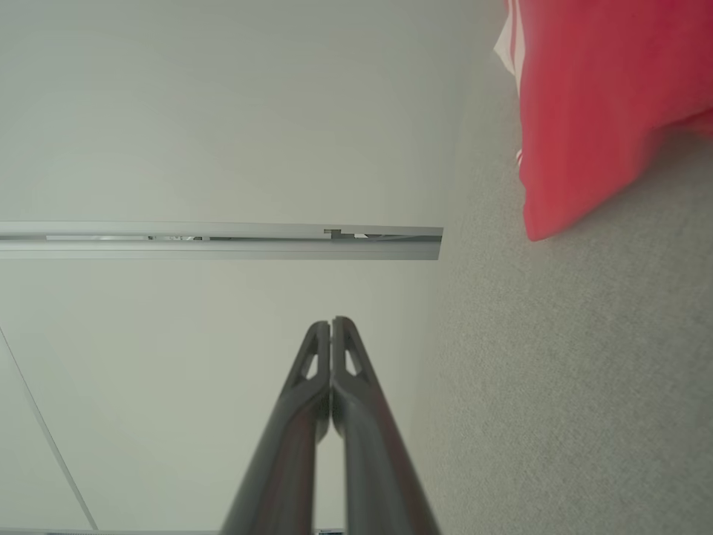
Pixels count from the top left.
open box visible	N.
the garment depth estimate	17.0 cm.
pixel of the pale wall	(150,111)
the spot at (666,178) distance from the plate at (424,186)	Can't see any plate.
